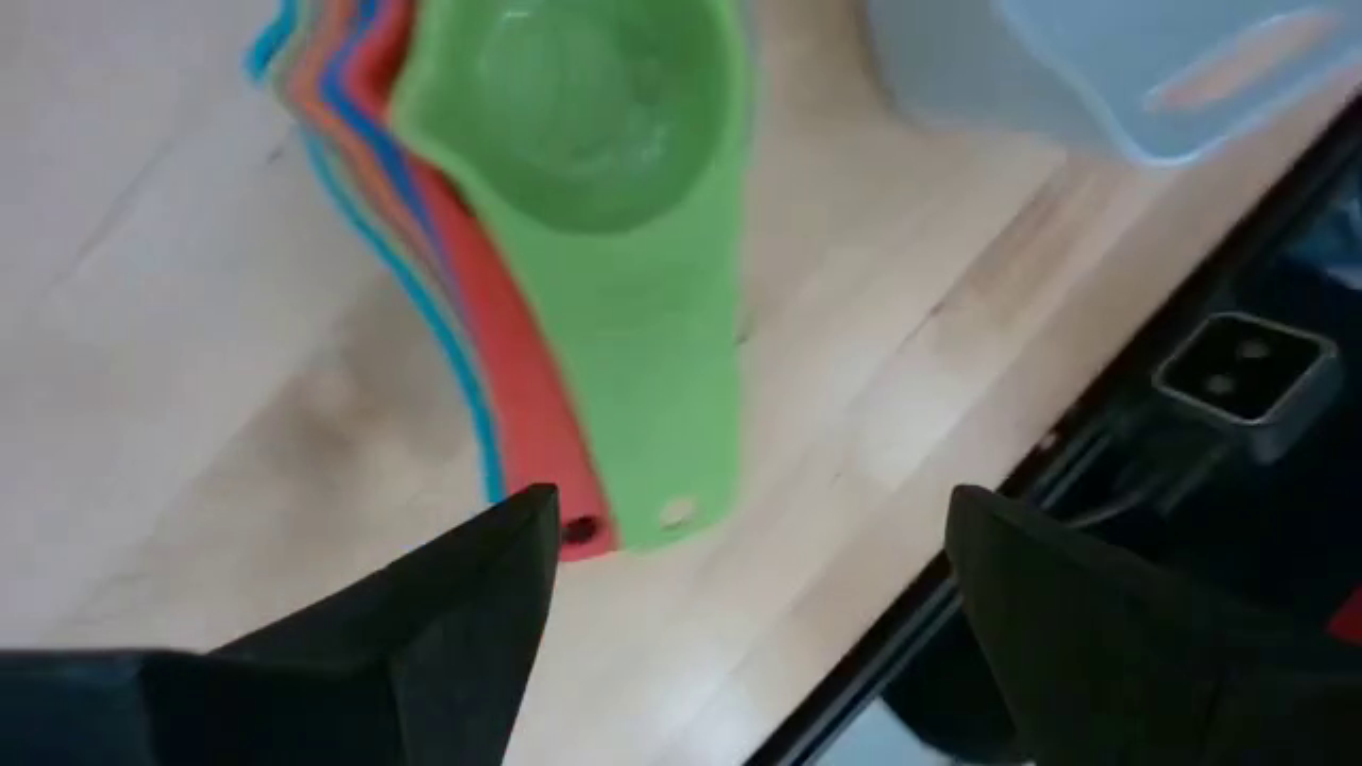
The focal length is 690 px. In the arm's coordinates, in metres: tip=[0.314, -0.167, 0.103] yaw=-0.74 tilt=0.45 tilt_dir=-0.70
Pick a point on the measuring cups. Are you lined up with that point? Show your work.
Measuring cups: at (575, 128)
Where the gripper would land: (653, 427)
Offset right in the picture ≈ -0.013 m
Offset up in the picture ≈ 0.059 m
Picture right, in the arm's axes = (cos(yaw), sin(yaw)) = (cos(-0.74), sin(-0.74)) = (0.738, -0.674)
Picture up, in the arm's axes = (-sin(yaw), cos(yaw)) = (0.674, 0.738)
Move = offset right * picture right + offset up * picture up = -0.013 * (0.738, -0.674) + 0.059 * (0.674, 0.738) = (0.030, 0.052) m
Goal = tip + move = (0.314, -0.167) + (0.030, 0.052) = (0.344, -0.115) m
Length of the move = sqrt(0.030^2 + 0.052^2) = 0.060 m
Lined up (within 0.02 m)? 0.060 >= 0.02, so no
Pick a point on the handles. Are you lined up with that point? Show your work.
Handles: at (648, 501)
Where the gripper would land: (653, 427)
Offset right in the picture ≈ 0.001 m
Offset up in the picture ≈ -0.020 m
Picture right, in the arm's axes = (cos(yaw), sin(yaw)) = (cos(-0.74), sin(-0.74)) = (0.738, -0.674)
Picture up, in the arm's axes = (-sin(yaw), cos(yaw)) = (0.674, 0.738)
Move = offset right * picture right + offset up * picture up = 0.001 * (0.738, -0.674) + (-0.020) * (0.674, 0.738) = (-0.013, -0.015) m
Goal = tip + move = (0.314, -0.167) + (-0.013, -0.015) = (0.301, -0.182) m
Length of the move = sqrt((-0.013)^2 + (-0.015)^2) = 0.01985 m
Lined up (within 0.02 m)? 0.01985 < 0.02, so yes
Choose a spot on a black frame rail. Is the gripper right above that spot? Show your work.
Black frame rail: at (1116, 390)
Where the gripper would land: (653, 427)
Offset right in the picture ≈ 0.234 m
Offset up in the picture ≈ -0.041 m, after correcting for the viewing angle (in raw pixels, the point is above the landing spot)
Picture right, in the arm's axes = (cos(yaw), sin(yaw)) = (cos(-0.74), sin(-0.74)) = (0.738, -0.674)
Picture up, in the arm's axes = (-sin(yaw), cos(yaw)) = (0.674, 0.738)
Move = offset right * picture right + offset up * picture up = 0.234 * (0.738, -0.674) + (-0.041) * (0.674, 0.738) = (0.145, -0.188) m
Goal = tip + move = (0.314, -0.167) + (0.145, -0.188) = (0.459, -0.355) m
Length of the move = sqrt(0.145^2 + (-0.188)^2) = 0.237 m
Lined up (within 0.02 m)? 0.237 >= 0.02, so no
